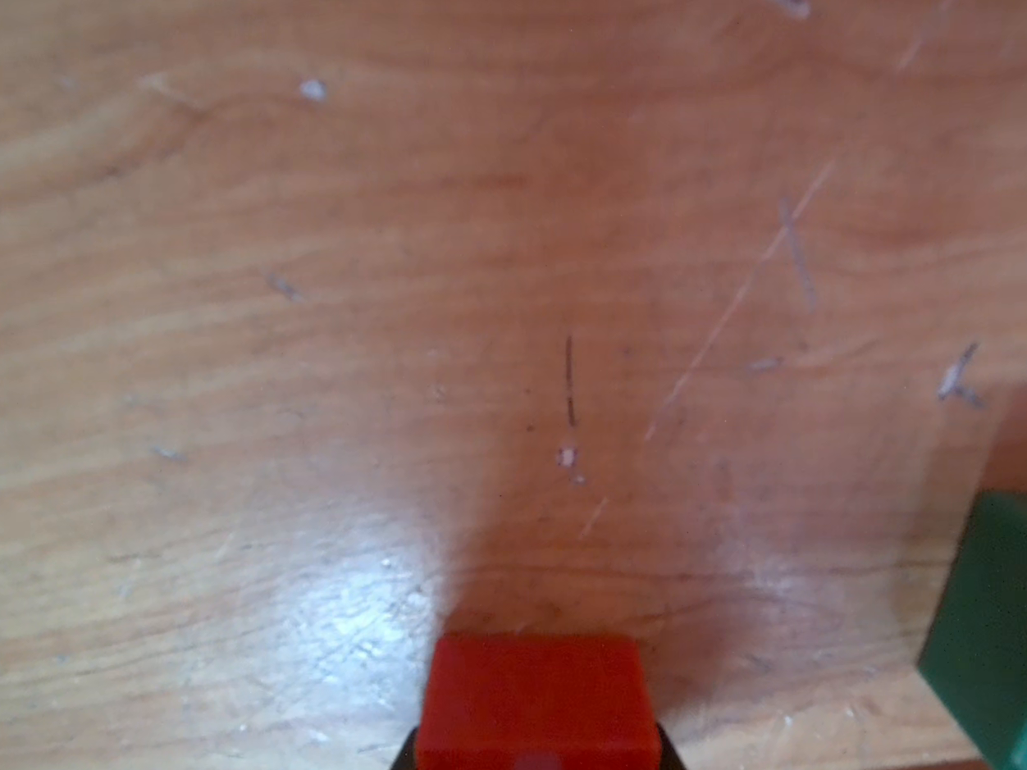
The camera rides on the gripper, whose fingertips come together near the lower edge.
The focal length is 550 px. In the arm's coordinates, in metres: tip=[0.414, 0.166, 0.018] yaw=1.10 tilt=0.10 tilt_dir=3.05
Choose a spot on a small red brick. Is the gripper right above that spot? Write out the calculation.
Small red brick: pixel (534, 702)
Spot straight below the gripper: (543, 756)
Error right in the picture ≈ -0.001 m
Error up in the picture ≈ 0.021 m
Picture right, in the arm's axes = (cos(yaw), sin(yaw)) = (cos(1.10), sin(1.10)) = (0.454, 0.891)
Picture up, in the arm's axes = (-sin(yaw), cos(yaw)) = (-0.891, 0.454)
Move = error right × picture right + error up × picture up = -0.001 × (0.454, 0.891) + 0.021 × (-0.891, 0.454) = (-0.019, 0.009) m
New position = tip + move = (0.414, 0.166) + (-0.019, 0.009) = (0.395, 0.175) m
Length of the move = √((-0.019)² + 0.009²) = 0.021 m
Lined up (within 0.02 m)? 0.021 ≥ 0.02, so no
